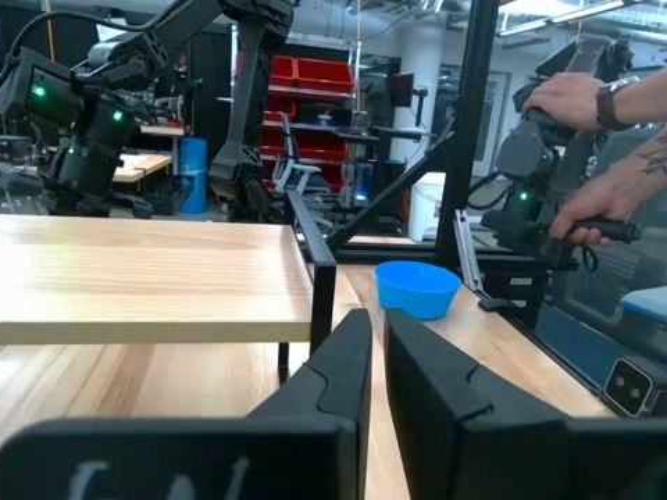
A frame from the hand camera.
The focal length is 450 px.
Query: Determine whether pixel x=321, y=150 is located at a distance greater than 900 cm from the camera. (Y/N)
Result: N
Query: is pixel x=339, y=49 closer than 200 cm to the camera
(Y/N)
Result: N
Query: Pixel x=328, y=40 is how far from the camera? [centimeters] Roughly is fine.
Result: around 420 cm
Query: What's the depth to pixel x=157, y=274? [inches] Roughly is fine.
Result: around 11 in
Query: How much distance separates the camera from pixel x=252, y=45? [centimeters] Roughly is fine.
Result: around 67 cm
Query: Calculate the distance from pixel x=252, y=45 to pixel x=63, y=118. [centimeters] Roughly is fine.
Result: around 29 cm
